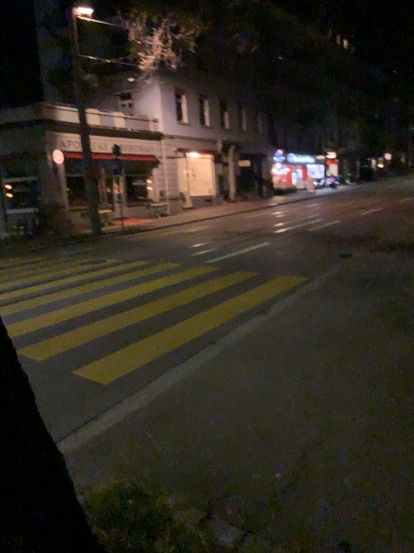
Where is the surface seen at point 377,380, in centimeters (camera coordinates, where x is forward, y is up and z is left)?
(370, -88, -137)

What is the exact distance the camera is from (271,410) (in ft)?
11.1

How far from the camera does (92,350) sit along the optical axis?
4980 mm

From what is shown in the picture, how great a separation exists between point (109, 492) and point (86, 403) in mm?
1884

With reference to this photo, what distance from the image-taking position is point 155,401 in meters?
3.76

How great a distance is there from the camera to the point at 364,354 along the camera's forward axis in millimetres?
4312

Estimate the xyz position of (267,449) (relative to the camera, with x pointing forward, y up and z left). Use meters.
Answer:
(2.82, -1.09, -0.37)

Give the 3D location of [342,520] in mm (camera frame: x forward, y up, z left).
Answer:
(2107, -1141, -625)

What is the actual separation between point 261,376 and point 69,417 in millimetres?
1646

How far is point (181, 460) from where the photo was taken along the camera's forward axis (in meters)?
2.71

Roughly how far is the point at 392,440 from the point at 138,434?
161 cm

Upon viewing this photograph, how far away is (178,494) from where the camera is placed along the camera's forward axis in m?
2.33

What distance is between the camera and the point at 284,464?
103 inches

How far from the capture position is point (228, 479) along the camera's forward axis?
2.48 m

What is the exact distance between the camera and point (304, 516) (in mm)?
2148
